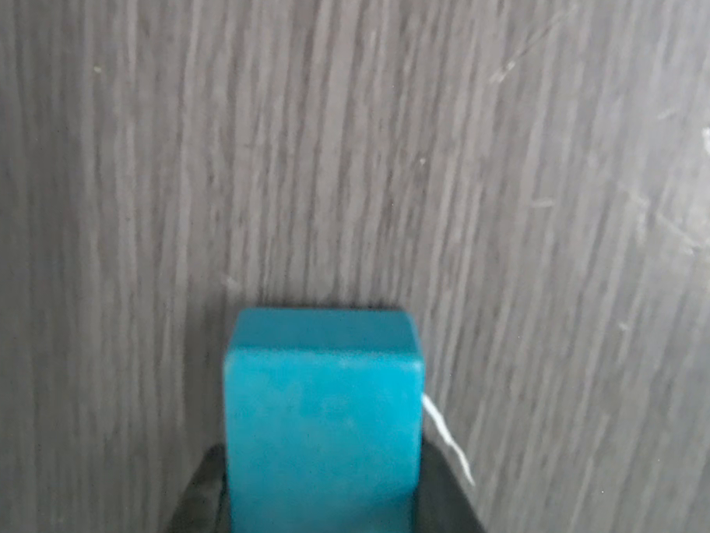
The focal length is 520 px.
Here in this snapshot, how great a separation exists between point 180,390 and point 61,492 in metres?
0.035

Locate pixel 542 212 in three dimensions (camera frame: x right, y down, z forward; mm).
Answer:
(28, -8, 81)

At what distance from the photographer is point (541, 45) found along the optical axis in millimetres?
72

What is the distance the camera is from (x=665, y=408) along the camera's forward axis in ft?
0.304

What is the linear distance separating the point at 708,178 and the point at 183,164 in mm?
78

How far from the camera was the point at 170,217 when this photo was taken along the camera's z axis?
84 millimetres

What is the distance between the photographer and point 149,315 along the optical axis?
0.091 meters

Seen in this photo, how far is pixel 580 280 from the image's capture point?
0.085 m

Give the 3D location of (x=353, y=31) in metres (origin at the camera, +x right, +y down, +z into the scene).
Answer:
(0.000, -0.032, 0.072)

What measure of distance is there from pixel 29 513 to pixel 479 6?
0.401 ft

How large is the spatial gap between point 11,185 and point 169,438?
51 millimetres

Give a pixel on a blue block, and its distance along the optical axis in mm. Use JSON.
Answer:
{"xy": [320, 421], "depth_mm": 77}

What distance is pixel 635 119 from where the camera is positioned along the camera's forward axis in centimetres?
7.6

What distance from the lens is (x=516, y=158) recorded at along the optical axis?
0.078m

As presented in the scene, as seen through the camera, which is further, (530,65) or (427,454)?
(427,454)

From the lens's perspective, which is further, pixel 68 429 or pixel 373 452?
pixel 68 429

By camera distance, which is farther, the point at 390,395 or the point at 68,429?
the point at 68,429

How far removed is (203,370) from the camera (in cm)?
9.4
